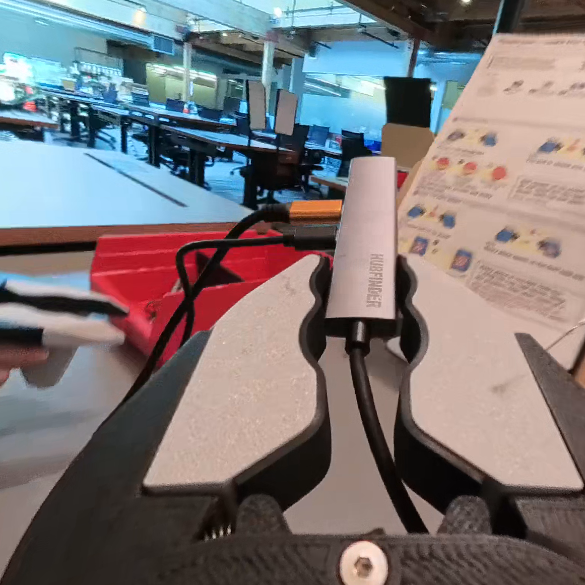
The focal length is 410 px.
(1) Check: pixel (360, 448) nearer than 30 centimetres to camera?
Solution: No.
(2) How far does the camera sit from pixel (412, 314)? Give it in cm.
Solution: Depth: 9.6 centimetres.
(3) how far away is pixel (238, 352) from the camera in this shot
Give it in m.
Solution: I'd estimate 0.091 metres.
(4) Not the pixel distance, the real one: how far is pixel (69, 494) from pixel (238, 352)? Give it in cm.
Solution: Approximately 3.6 centimetres.
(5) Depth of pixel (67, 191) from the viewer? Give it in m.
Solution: About 1.098 metres from the camera.
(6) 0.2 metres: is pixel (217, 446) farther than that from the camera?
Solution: No.
